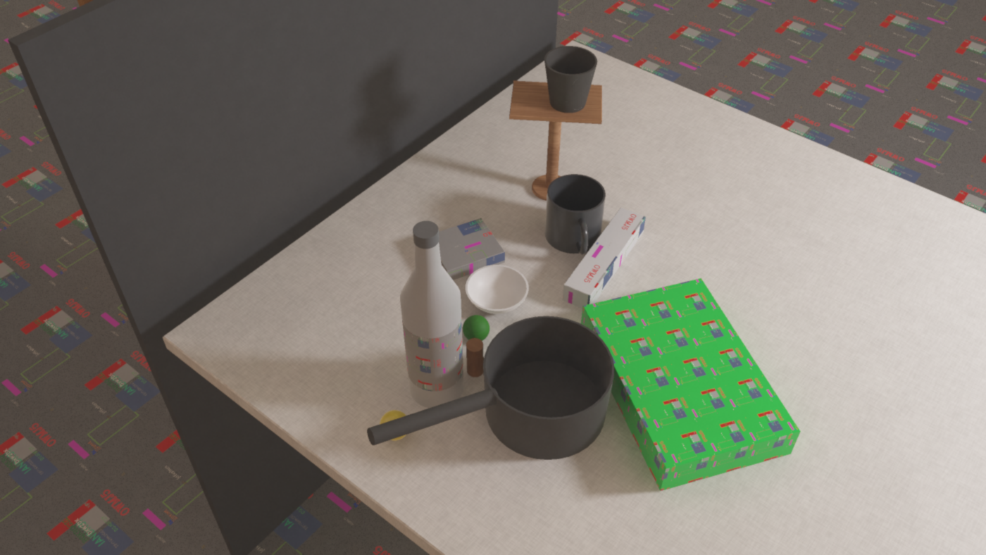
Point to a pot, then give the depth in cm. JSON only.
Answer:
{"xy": [534, 384], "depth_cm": 127.7}

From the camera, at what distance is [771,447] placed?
1.17 meters

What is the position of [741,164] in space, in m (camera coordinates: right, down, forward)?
(0.439, -0.200, 1.619)

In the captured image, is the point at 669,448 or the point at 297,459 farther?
the point at 297,459

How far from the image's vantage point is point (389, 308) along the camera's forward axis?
1.38 metres

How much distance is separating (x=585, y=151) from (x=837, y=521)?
0.78 metres

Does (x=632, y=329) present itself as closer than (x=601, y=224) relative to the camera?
Yes

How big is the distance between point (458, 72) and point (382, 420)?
774 mm

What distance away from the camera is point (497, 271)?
55.35 inches

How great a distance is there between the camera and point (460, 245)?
1440mm

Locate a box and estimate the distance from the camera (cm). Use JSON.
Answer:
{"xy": [468, 248], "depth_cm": 143.4}

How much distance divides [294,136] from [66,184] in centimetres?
162.3

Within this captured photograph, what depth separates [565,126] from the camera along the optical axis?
1694 millimetres

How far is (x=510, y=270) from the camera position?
4.592ft

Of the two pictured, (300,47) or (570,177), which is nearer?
(300,47)

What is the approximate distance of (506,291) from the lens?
1.40m

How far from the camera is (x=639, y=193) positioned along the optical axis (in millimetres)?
1564

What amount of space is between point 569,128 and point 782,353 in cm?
60.1

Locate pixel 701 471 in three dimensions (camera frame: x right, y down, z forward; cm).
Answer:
(26.4, 24.6, 116.0)
